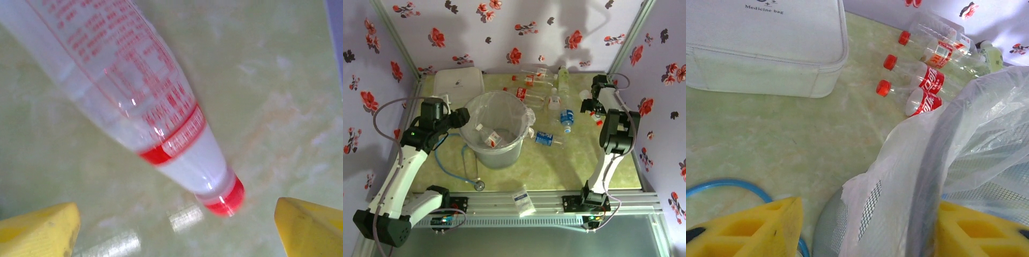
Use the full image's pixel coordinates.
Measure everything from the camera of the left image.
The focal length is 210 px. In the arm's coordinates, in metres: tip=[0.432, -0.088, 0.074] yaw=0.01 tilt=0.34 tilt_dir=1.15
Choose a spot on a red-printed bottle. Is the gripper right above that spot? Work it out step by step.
Red-printed bottle: at (161, 107)
Where the gripper would land: (163, 169)
Gap right in the image: about -0.006 m
Gap up in the image: about 0.046 m
Image right, in the arm's axes = (cos(yaw), sin(yaw)) = (cos(0.01), sin(0.01)) = (1.000, 0.010)
Image up, in the arm's axes = (-sin(yaw), cos(yaw)) = (-0.010, 1.000)
Move = gap right * image right + gap up * image up = -0.006 * (1.000, 0.010) + 0.046 * (-0.010, 1.000) = (-0.006, 0.046) m
New position = tip + move = (0.432, -0.088) + (-0.006, 0.046) = (0.426, -0.042) m
Distance to move = sqrt((-0.006)^2 + 0.046^2) = 0.046 m
Lined up (within 0.02 m)? 0.046 >= 0.02, so no
